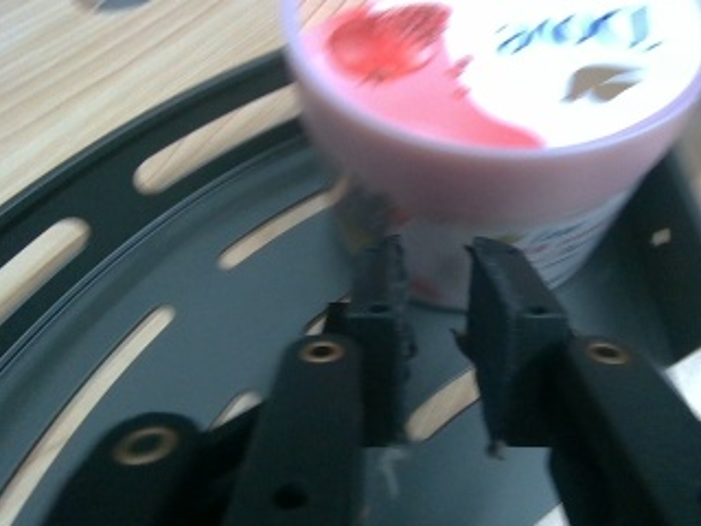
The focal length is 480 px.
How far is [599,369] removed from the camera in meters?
0.064

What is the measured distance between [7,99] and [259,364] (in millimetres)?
168

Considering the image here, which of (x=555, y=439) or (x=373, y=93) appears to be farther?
(x=373, y=93)

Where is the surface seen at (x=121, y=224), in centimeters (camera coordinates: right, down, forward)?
(-7.1, -1.2, 15.5)

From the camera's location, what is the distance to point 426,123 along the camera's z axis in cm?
8.8

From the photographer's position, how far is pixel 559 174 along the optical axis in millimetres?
87

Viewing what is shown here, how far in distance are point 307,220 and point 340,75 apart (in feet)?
0.241

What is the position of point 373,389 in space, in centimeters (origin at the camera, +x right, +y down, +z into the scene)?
(0.4, 2.0, 7.6)

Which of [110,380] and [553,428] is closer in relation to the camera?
[553,428]

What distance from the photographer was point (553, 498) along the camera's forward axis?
0.116m

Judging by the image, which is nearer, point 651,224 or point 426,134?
point 426,134

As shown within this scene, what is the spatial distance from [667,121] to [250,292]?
120mm

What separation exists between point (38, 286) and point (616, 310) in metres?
0.175

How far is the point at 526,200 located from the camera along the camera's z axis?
0.093m

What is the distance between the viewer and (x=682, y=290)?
0.116 metres

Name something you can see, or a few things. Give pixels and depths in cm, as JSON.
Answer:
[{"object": "jar", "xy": [509, 121], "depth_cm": 8.6}]

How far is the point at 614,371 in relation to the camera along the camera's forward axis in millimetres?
64

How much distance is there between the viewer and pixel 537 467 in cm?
12.0
